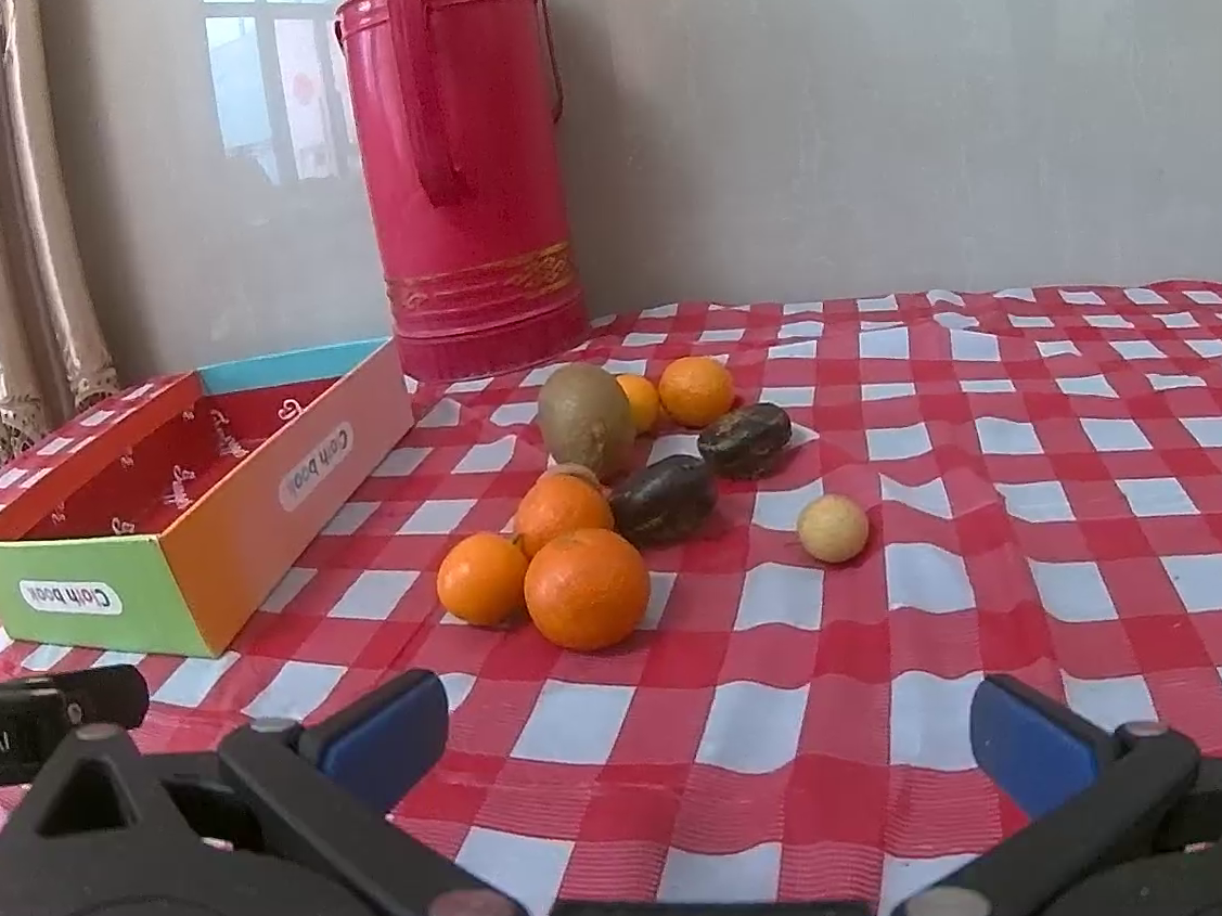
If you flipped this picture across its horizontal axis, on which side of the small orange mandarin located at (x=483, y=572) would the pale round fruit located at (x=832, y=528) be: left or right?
Right.
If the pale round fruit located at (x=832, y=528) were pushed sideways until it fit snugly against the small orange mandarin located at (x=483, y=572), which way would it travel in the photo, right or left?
Left.
